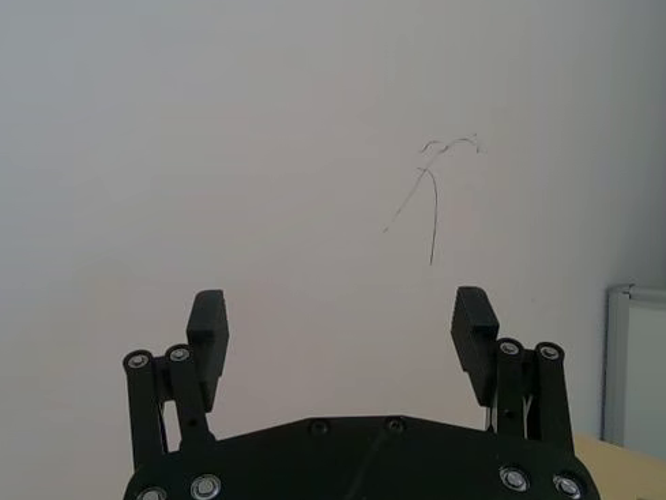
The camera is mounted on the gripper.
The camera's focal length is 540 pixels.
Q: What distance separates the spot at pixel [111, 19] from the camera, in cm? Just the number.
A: 32.6
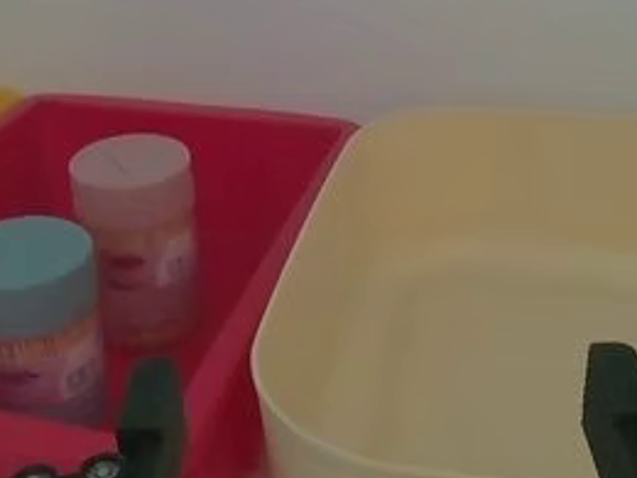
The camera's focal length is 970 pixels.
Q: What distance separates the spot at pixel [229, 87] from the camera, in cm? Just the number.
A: 51.7
